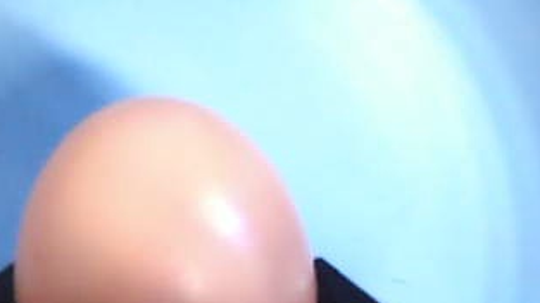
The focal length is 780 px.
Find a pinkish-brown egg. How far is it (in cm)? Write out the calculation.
Position in the image: (166, 271)
Edges: (18, 298), (314, 298)
Size in pixels = 314 - 18 = 296 px
Actual size ≈ 3.8 cm
Distance = focal length × actual size / size in pixels = 780 × 3.8 / 296 = 10.0 cm
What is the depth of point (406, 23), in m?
0.207
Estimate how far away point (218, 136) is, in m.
0.104
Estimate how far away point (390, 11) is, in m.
0.207
